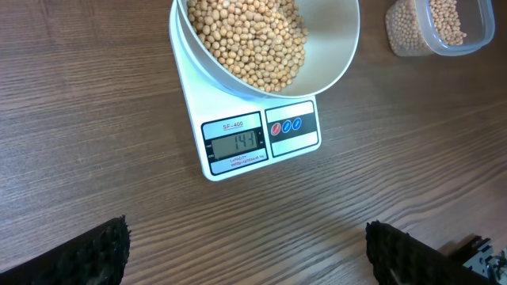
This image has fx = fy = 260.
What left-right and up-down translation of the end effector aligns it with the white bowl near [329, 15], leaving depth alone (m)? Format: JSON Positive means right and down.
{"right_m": 0.076, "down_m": -0.075}
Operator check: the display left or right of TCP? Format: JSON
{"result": "left"}
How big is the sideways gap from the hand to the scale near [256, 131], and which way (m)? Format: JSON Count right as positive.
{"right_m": 0.002}
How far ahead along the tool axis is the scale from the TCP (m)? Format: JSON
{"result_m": 0.187}
